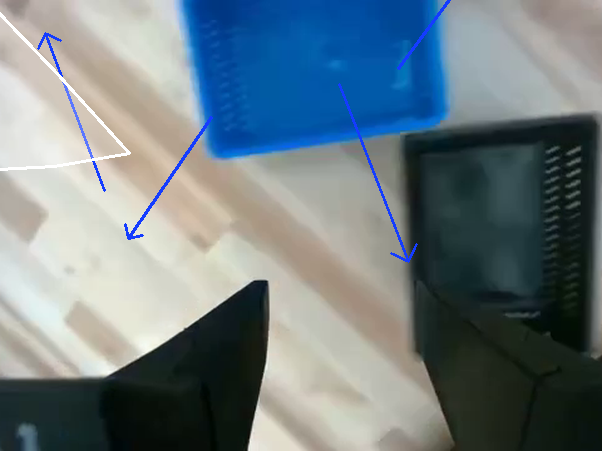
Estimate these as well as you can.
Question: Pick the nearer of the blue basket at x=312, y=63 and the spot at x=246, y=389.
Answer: spot at x=246, y=389

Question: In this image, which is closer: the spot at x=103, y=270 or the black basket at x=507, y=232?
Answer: black basket at x=507, y=232

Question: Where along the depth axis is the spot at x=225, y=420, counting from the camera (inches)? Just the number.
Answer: 2.7

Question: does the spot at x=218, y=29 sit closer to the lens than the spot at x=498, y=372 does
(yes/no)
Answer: no

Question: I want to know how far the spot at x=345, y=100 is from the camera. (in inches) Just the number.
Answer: 12.3

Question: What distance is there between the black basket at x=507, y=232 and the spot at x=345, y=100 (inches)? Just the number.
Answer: 6.1

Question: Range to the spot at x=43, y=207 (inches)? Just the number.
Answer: 15.9

